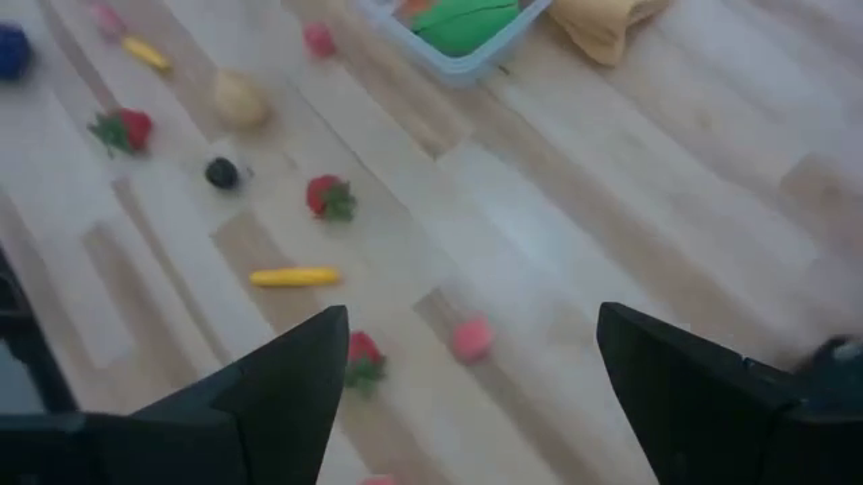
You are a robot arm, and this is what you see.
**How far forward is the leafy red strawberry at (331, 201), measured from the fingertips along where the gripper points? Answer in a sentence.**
Projected onto the approach axis, the distance from the fingertips to the leafy red strawberry at (331, 201) comes to 8.6 inches.

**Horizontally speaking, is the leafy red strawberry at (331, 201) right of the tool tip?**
No

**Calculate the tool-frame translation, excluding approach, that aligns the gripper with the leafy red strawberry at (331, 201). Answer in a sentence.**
To line the gripper up with the leafy red strawberry at (331, 201) in its own frame, it should move 3.4 inches to the left and 1.1 inches down.

